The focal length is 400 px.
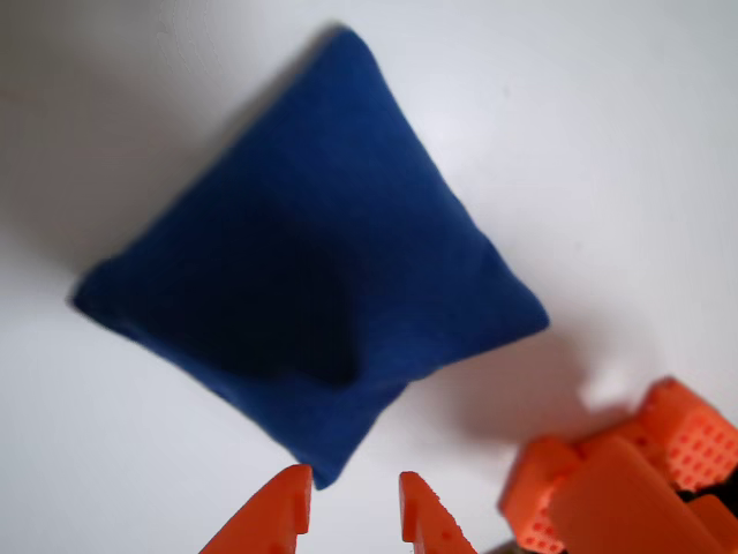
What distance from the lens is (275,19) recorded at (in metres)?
0.091

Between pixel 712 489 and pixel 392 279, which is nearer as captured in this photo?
pixel 392 279

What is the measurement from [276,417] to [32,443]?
0.083 m

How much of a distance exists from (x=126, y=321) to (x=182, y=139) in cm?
5.2

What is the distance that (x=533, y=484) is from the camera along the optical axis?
5.99 inches

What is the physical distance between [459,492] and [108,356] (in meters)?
0.139

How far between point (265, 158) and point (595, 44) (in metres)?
0.085

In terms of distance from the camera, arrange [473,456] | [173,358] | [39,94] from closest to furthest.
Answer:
1. [39,94]
2. [173,358]
3. [473,456]

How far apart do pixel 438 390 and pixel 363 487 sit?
5.1cm

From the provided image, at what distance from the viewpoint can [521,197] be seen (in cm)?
11.1

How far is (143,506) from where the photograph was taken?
5.80 inches

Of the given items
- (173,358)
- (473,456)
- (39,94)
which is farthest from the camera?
(473,456)

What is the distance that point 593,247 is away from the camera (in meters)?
0.122

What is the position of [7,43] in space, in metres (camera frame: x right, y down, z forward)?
(-0.081, -0.054, 0.087)

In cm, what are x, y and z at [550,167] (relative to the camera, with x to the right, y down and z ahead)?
(5.0, -3.1, 10.8)

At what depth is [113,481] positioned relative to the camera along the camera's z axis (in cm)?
14.2

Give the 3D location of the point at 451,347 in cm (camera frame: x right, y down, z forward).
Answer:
(2.7, 2.1, 12.9)

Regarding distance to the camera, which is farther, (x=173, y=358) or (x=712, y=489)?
(x=712, y=489)

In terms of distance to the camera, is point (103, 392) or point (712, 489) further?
point (712, 489)

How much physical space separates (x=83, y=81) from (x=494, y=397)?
151mm

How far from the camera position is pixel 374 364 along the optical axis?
0.126 metres

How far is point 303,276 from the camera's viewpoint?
112 millimetres

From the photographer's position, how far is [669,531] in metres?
0.116
